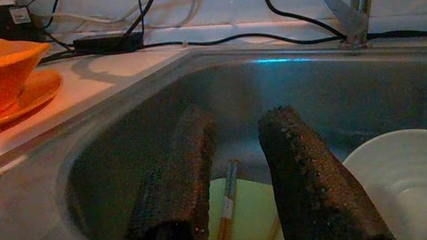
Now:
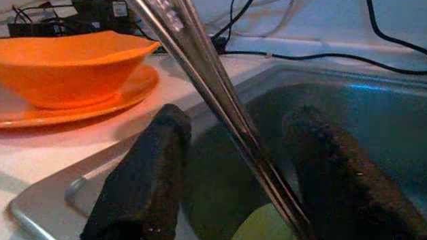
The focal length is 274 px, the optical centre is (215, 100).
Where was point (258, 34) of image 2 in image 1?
[172, 24]
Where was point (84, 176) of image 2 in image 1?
out of view
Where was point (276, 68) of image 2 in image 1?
[191, 55]
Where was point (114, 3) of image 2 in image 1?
[10, 9]
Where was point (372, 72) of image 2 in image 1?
[278, 46]
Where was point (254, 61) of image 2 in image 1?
[171, 51]
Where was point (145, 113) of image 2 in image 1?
[48, 118]
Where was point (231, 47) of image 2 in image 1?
[148, 41]
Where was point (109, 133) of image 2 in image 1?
[3, 145]
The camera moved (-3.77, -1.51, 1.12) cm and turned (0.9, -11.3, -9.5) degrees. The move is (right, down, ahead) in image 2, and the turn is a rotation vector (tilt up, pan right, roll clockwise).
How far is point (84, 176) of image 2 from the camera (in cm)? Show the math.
Same point in image 1: out of view, so can't triangulate
Depth ~ 17.3 cm
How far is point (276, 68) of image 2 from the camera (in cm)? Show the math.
Same point in image 1: (191, 55)
Lens distortion: small
Corrected for the turn = (191, 55) rotated by (-0.9, 11.3, 9.5) degrees = (252, 60)
Disparity in x = 252 - 276 = -24 px
Pixels from centre = 252 - 215 = 37 px
Depth = (focal length * move right - pixels from centre * move ahead) / disparity = (274 * (-3.77) - 37 * 1.12) / (-24) = (-1032.98 - 41.44) / (-24) = -1074.42 / (-24) = 44.8 cm
